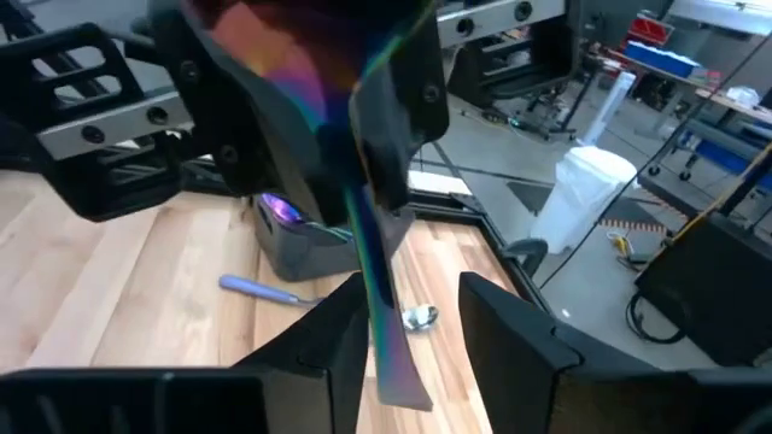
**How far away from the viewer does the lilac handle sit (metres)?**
0.462 metres

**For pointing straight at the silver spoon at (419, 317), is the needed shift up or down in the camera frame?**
down

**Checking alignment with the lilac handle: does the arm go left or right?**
left

